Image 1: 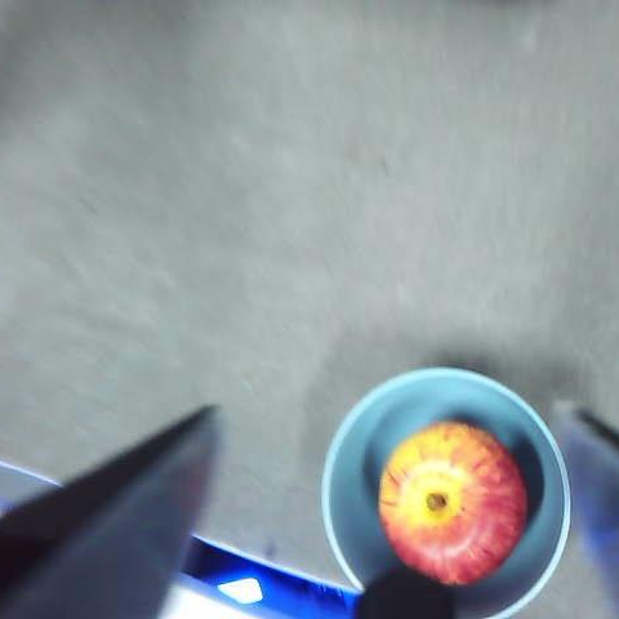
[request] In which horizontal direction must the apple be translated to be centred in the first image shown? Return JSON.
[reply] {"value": "left"}
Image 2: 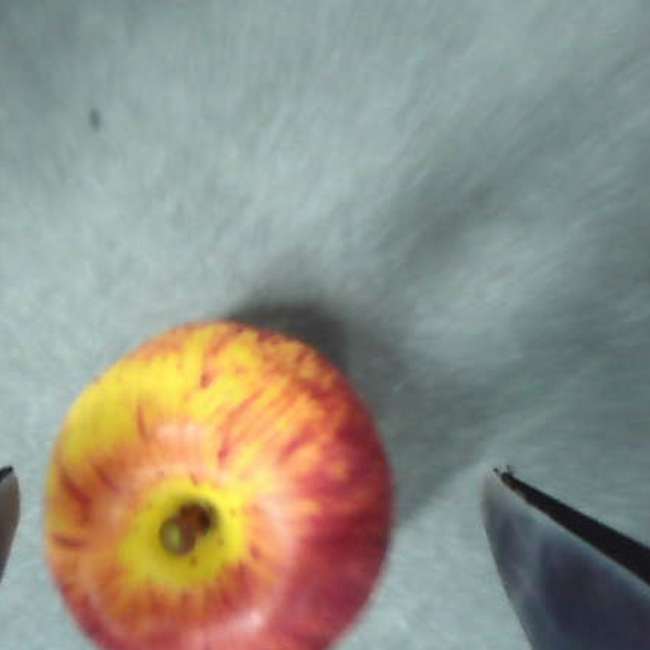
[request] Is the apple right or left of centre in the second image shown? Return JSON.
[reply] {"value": "left"}
